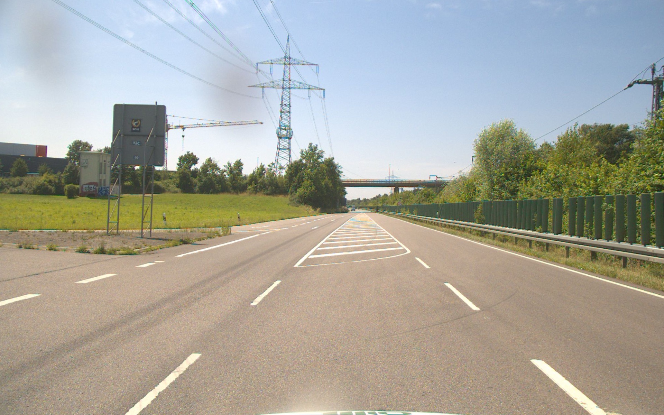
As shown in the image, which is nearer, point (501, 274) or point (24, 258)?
point (501, 274)

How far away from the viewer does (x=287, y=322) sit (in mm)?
7486

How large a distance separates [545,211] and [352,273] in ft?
34.9

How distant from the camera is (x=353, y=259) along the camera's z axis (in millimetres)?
16250

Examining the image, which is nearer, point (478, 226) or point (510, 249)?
point (510, 249)

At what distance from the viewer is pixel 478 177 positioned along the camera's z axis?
41.7 meters

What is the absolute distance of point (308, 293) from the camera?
1020 centimetres

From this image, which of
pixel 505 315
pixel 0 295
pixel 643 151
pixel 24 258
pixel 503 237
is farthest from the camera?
pixel 503 237

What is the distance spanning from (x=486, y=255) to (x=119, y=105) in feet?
53.8

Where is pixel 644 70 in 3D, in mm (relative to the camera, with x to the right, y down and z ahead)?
(17300, -7182, 31480)

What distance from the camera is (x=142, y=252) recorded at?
711 inches

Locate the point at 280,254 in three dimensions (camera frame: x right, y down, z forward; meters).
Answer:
(-1.86, 1.56, 18.31)

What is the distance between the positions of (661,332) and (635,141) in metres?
14.4

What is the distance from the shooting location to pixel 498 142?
37818 millimetres

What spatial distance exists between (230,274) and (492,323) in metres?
6.98

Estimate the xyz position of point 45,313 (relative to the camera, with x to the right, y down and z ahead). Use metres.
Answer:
(-4.18, 1.49, 7.99)

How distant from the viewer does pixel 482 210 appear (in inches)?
1230

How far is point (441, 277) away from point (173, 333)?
23.1ft

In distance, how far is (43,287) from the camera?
10395 mm

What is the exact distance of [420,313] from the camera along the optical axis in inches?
323

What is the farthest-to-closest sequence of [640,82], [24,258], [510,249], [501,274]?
[640,82] → [510,249] → [24,258] → [501,274]

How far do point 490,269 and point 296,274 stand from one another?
16.4 feet

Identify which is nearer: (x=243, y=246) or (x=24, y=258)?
(x=24, y=258)
